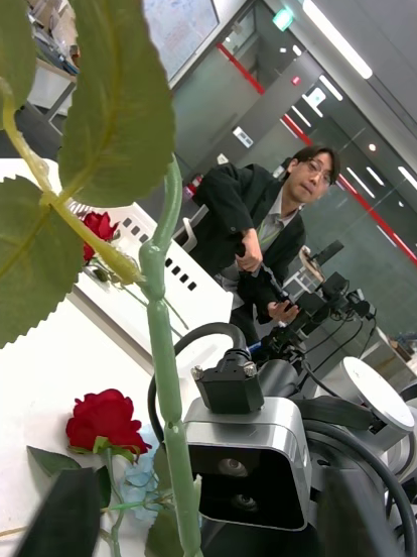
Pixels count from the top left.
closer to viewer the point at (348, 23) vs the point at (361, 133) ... point at (348, 23)
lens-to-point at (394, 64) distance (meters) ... 4.0
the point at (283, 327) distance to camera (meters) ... 1.2
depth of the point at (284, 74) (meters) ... 4.9
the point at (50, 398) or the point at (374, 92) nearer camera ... point at (50, 398)
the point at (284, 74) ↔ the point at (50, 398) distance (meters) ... 5.3
